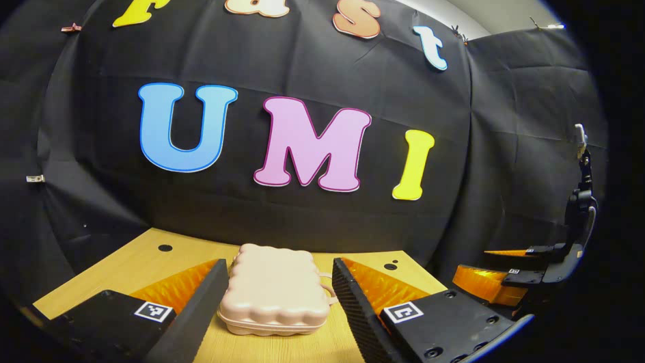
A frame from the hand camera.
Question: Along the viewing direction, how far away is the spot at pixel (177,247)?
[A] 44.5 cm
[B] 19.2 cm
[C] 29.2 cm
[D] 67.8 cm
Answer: [D]

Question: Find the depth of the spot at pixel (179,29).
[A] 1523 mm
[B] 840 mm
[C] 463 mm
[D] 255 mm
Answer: [C]

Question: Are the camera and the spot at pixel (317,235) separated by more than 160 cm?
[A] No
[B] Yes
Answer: [A]

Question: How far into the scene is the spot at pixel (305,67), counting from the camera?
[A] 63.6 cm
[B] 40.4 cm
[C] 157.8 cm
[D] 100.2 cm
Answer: [A]

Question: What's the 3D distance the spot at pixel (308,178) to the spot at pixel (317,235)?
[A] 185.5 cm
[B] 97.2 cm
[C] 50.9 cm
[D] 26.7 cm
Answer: [D]

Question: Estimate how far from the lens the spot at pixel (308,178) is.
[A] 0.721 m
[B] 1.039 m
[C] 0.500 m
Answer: [A]

